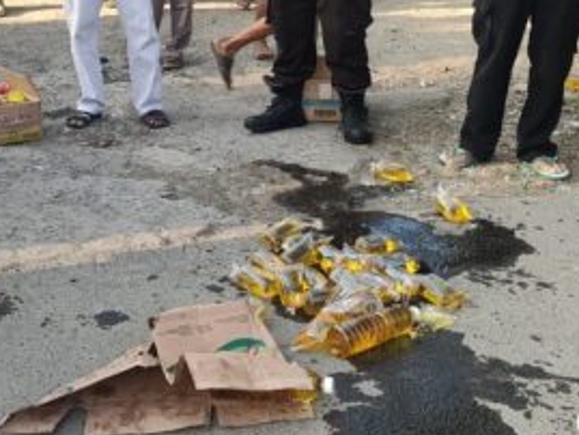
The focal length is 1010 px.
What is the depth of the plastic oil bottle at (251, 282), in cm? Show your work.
Edge pixels: (229, 273), (280, 295)
Actual size ≈ 19.5 cm
Size in the image = √((280 - 229)² + (295 - 273)²) = 56 px
Depth = focal length × actual size / size in the image = 1010 × 19.5 / 56 = 351.7 cm
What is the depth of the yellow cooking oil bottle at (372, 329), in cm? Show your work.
Edge pixels: (327, 349), (414, 314)
Actual size ≈ 29.6 cm
Size in the image = √((414 - 327)² + (349 - 314)²) = 94 px
Depth = focal length × actual size / size in the image = 1010 × 29.6 / 94 = 318.0 cm
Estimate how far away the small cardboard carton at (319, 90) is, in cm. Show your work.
Edge pixels: (318, 58), (325, 123)
Actual size ≈ 34.7 cm
Size in the image = √((325 - 318)² + (123 - 58)²) = 65 px
Depth = focal length × actual size / size in the image = 1010 × 34.7 / 65 = 539.2 cm
